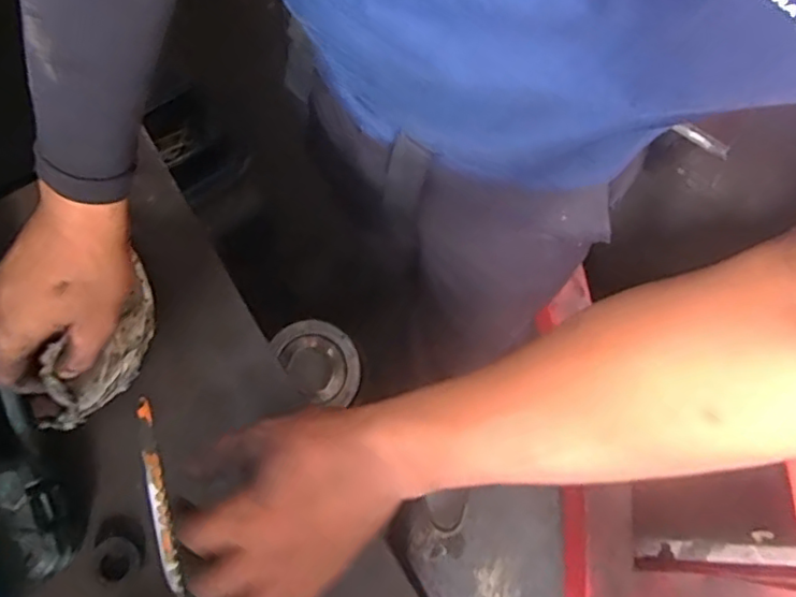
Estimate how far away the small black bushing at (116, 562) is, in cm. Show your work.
Opposite edges: (95, 556), (142, 556)
Real span ≈ 3.6 cm
Apparent span = 142 - 95 = 47 px
Focal length ≈ 650 px
Distance = focal length * real span / apparent span = 650 * 3.6 / 47 = 49.8 cm
